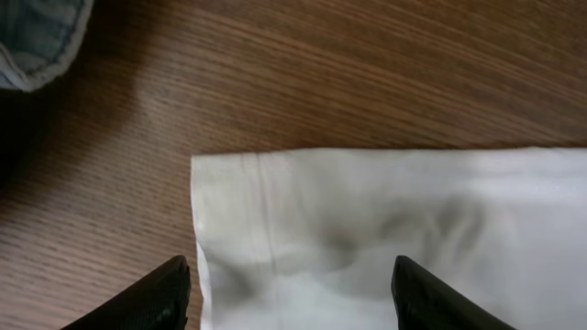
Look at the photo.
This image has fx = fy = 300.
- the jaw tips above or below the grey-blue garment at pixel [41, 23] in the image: below
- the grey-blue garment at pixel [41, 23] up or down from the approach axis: up
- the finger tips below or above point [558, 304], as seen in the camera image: above
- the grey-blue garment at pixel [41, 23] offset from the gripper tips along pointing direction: 1.0 in
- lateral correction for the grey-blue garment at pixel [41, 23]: left
